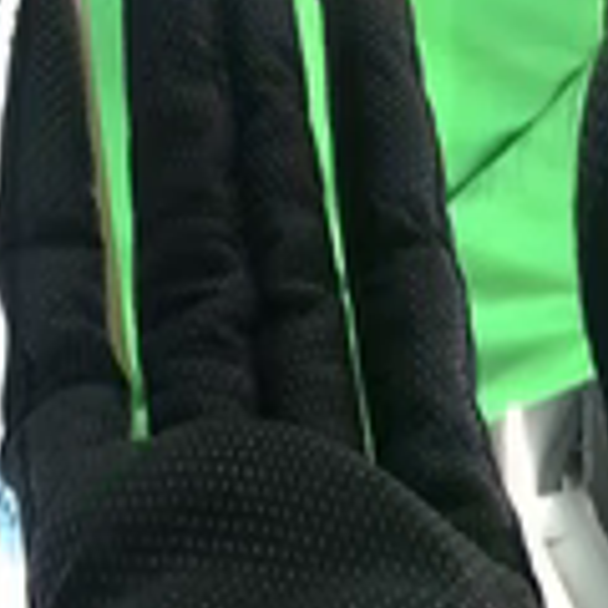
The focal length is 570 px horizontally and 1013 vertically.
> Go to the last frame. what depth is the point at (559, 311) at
Approximately 1.64 metres.
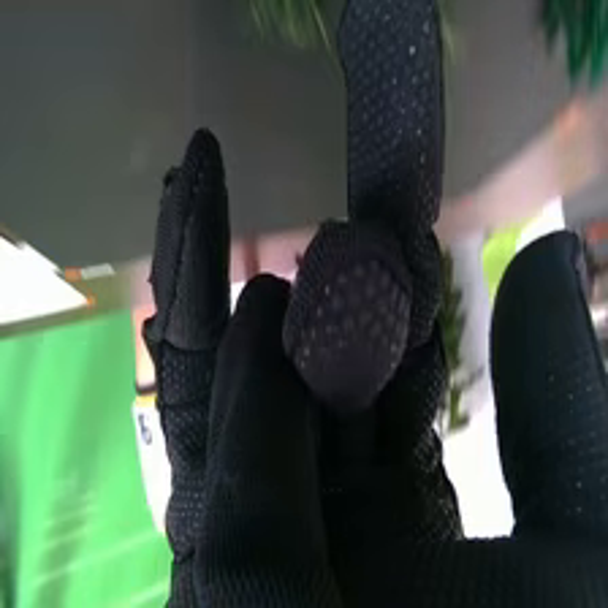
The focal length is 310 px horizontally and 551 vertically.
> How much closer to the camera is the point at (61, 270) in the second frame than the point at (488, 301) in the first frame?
1.38 metres.
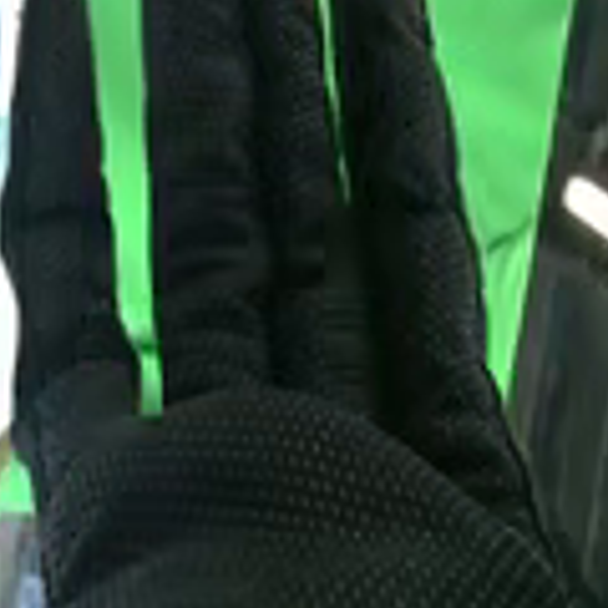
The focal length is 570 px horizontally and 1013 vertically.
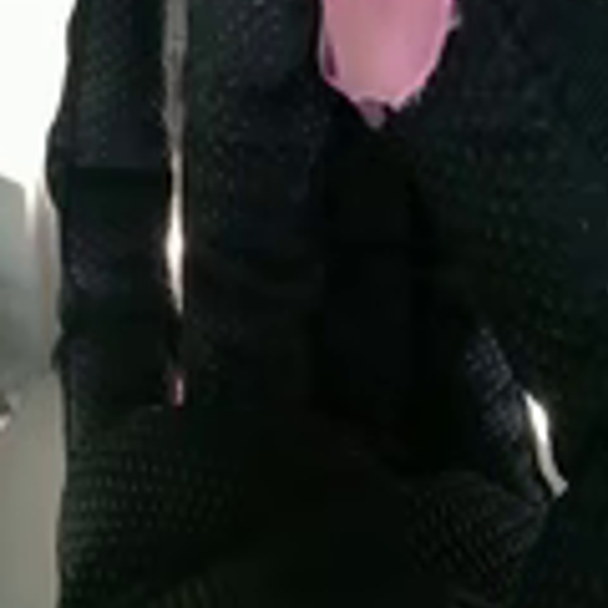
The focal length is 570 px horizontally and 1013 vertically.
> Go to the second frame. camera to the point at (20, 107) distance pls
Approximately 0.14 metres.
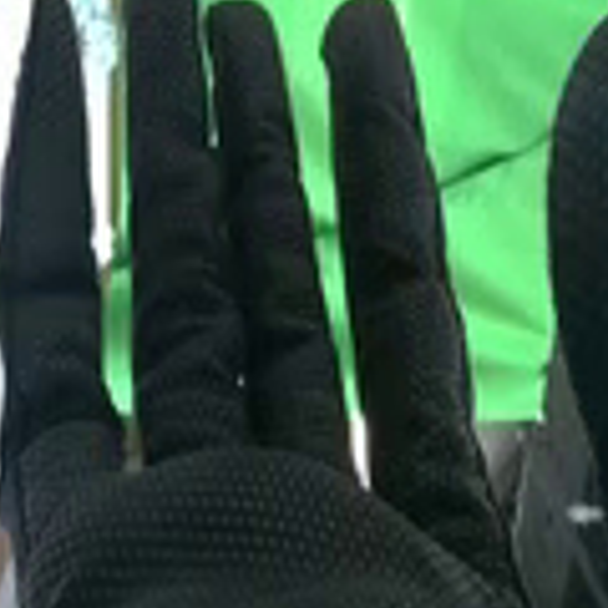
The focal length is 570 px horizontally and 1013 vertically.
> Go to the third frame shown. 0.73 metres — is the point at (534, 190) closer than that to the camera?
No.
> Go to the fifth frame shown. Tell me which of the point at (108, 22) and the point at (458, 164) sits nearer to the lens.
The point at (108, 22).
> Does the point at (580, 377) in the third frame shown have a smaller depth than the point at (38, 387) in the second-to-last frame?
Yes.
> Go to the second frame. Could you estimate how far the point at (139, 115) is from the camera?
Approximately 0.16 metres.
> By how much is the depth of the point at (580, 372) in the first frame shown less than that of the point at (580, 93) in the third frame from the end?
1.32 metres.
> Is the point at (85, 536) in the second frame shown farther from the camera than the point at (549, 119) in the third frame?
No.
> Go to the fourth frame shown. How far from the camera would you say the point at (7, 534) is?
Approximately 2.79 metres.
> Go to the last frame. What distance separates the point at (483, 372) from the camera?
Approximately 1.70 metres.
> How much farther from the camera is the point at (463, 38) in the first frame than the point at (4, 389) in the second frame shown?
0.50 metres.
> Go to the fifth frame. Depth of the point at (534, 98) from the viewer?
Approximately 1.58 metres.
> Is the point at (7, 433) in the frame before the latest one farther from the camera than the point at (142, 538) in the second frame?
Yes.
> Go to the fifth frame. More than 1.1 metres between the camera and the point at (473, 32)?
Yes.
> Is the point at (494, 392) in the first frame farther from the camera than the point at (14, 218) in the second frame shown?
Yes.
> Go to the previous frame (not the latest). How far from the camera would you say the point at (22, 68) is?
Approximately 2.81 metres.
